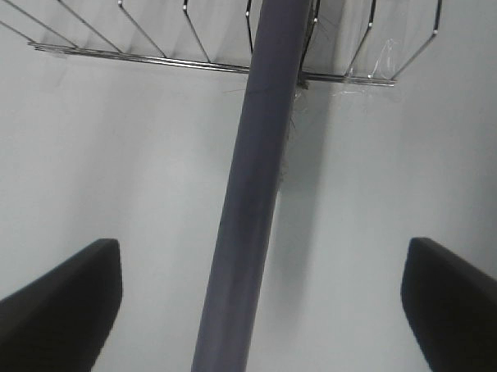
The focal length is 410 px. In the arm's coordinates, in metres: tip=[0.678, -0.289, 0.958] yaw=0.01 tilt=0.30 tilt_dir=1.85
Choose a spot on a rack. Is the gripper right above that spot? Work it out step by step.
Rack: at (70, 47)
Spot straight below the gripper: (277, 179)
Error right in the picture ≈ -0.176 m
Error up in the picture ≈ 0.108 m
Picture right, in the arm's axes = (cos(yaw), sin(yaw)) = (cos(0.01), sin(0.01)) = (1.000, 0.010)
Picture up, in the arm's axes = (-sin(yaw), cos(yaw)) = (-0.010, 1.000)
Move = error right × picture right + error up × picture up = -0.176 × (1.000, 0.010) + 0.108 × (-0.010, 1.000) = (-0.177, 0.106) m
Goal = tip + move = (0.678, -0.289) + (-0.177, 0.106) = (0.501, -0.183) m
Distance to move = √((-0.177)² + 0.106²) = 0.206 m
Lined up (within 0.02 m)? 0.206 ≥ 0.02, so no
